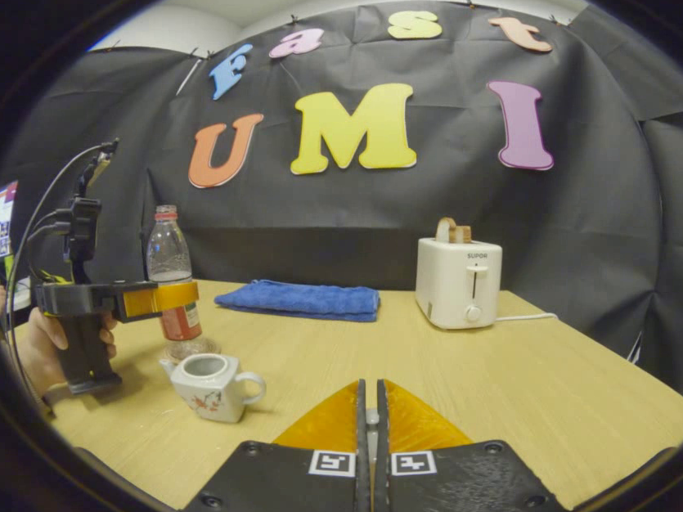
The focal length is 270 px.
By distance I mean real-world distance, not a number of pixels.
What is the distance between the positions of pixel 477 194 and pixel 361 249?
362mm

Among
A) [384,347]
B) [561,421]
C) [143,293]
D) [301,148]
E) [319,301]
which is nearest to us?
[561,421]

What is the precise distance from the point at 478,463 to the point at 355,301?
48.6 cm

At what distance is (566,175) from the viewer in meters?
0.52

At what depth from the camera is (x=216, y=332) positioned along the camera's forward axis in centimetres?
43.7

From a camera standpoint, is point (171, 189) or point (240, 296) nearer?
point (240, 296)

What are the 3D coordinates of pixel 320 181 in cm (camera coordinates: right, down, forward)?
(-6.5, -25.1, 77.4)

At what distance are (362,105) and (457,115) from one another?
0.28 metres

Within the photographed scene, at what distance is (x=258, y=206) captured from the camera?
82.7 cm

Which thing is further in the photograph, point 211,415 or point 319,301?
point 319,301

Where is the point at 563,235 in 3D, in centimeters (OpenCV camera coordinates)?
(59.1, -8.6, 54.8)

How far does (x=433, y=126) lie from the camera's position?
0.65m

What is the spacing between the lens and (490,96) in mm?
568

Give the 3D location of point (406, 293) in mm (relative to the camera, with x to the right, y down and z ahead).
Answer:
(177, 113, 717)

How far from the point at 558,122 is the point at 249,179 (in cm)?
98.6

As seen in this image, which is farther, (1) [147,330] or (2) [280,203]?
(2) [280,203]

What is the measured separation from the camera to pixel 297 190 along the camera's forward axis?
0.80 meters

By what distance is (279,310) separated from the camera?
560mm

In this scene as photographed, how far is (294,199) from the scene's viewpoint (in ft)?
2.62

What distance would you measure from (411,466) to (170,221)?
378 millimetres

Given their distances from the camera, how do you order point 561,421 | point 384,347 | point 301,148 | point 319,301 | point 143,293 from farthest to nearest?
point 301,148, point 319,301, point 384,347, point 143,293, point 561,421

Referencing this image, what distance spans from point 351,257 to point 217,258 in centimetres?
48.4

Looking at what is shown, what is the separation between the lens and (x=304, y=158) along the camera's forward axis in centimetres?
78.8
